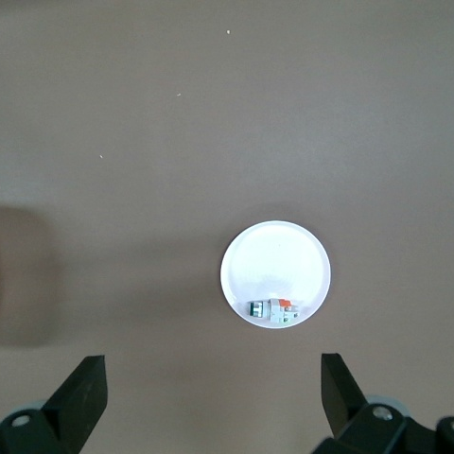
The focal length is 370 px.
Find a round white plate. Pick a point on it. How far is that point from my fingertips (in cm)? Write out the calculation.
Where the fingertips would meet: at (213, 361), depth ≈ 16.4 cm
Round white plate: at (274, 260), depth ≈ 62.6 cm
Ahead = object depth − fingertip depth = 62.6 − 16.4 = 46.2 cm
Right of the fingertips ≈ 7.4 cm
Down from the fingertips ≈ -0.5 cm
Distance = √(ahead² + right² + down²) = √(46.2² + 7.4² + (-0.5)²) = 46.8 cm
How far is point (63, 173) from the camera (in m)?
0.626
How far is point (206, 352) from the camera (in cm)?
65.1
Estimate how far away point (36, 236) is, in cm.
63.8
